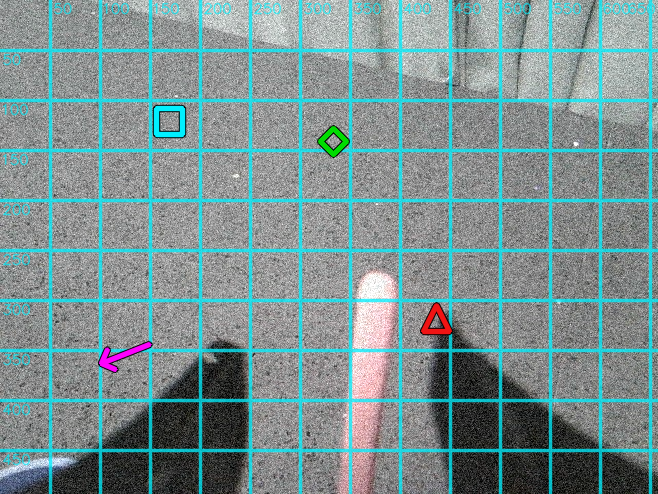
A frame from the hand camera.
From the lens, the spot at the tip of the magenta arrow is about thirty-two centimetres away.
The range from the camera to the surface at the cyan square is forty-nine centimetres.
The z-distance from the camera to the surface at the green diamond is forty-seven centimetres.
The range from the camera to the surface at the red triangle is thirty-four centimetres.
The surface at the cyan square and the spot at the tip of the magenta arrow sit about twenty-six centimetres from each other.
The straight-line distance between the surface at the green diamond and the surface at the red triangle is twenty-one centimetres.
